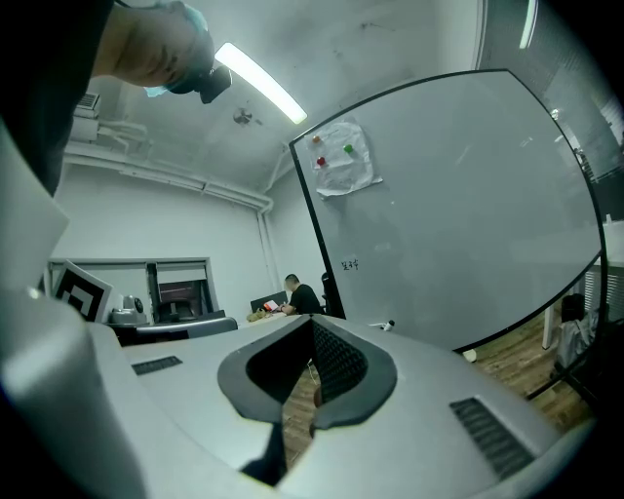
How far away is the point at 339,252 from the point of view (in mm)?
441

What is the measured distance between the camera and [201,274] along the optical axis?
6.255 ft

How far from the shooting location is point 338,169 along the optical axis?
1.467ft

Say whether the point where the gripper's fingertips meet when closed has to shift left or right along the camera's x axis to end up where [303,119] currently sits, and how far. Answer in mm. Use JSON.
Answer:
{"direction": "left", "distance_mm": 98}

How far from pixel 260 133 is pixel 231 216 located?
1.599m

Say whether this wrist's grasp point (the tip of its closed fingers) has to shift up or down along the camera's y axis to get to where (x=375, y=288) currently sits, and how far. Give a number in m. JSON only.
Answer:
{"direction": "down", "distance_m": 0.070}

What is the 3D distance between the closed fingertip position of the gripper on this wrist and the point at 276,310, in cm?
244.0

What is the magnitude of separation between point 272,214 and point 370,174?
9.763 ft

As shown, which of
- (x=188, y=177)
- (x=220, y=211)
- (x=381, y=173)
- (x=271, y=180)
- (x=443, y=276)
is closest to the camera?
(x=443, y=276)

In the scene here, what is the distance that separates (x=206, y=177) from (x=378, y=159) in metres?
2.502

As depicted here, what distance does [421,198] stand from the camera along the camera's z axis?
336 millimetres

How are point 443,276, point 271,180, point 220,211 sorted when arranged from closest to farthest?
point 443,276 < point 220,211 < point 271,180

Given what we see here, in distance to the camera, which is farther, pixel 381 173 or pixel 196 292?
pixel 196 292

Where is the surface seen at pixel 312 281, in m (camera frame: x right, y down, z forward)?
(0.005, 0.640, 2.599)

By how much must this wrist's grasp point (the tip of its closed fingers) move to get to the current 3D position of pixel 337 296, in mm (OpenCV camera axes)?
(86, 105, 330)

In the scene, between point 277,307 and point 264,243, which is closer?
point 277,307

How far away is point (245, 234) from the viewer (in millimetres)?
2667

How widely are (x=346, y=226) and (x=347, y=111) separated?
45.1 centimetres

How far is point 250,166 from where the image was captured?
2698 mm

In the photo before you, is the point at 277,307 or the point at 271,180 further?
the point at 271,180

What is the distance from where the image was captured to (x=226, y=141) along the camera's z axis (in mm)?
1997

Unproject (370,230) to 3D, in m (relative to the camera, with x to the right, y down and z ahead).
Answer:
(0.165, -0.043, 0.401)

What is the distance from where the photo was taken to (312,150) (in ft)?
1.631

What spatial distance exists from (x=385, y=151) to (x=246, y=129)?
102.67 inches

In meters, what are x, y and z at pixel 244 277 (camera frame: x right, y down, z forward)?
(-1.153, 0.537, 2.337)

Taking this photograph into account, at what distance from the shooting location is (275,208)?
3123mm

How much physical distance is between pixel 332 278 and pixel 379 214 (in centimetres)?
23.4
